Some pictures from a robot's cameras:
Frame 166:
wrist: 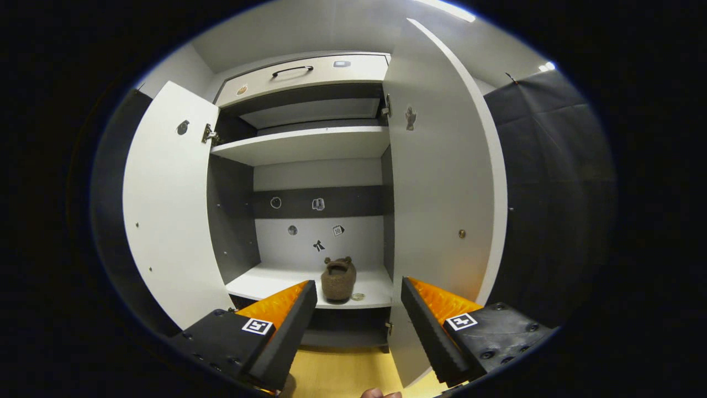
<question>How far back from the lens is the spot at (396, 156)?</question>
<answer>32.2 centimeters</answer>
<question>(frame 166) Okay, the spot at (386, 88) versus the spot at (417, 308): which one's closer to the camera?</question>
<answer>The spot at (417, 308)</answer>
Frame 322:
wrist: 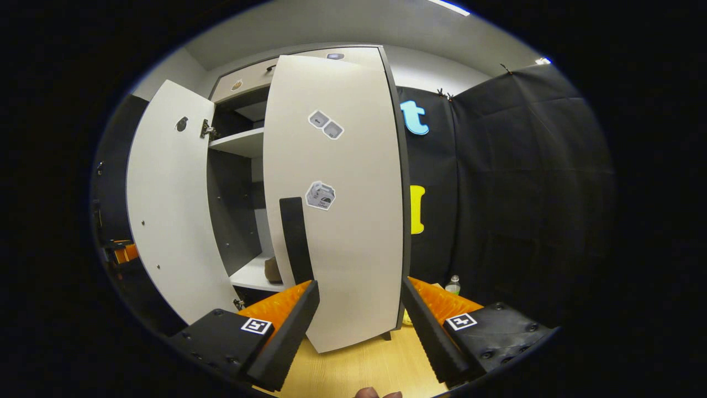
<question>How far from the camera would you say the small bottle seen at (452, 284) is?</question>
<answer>56.0 centimeters</answer>
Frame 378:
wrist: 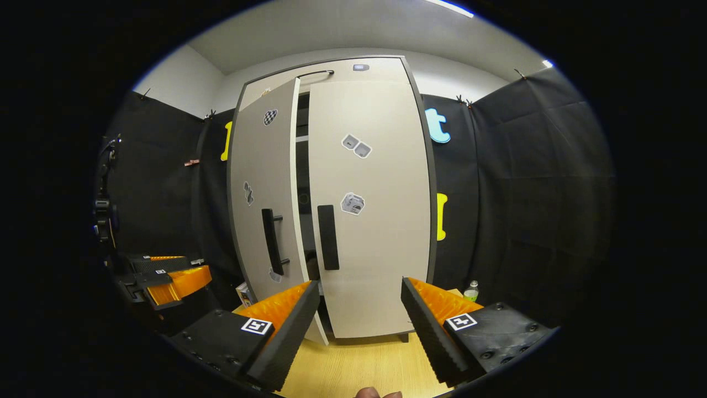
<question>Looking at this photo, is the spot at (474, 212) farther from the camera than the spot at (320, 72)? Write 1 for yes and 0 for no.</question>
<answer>1</answer>
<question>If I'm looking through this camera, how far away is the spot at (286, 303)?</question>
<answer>9.8 centimeters</answer>
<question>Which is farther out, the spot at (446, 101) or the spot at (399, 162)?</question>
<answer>The spot at (446, 101)</answer>
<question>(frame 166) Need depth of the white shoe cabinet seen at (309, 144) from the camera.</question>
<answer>43.8 centimeters</answer>
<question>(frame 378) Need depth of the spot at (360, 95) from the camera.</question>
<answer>36.5 centimeters</answer>
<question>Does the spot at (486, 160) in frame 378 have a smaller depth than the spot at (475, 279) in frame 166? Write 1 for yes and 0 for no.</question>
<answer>0</answer>
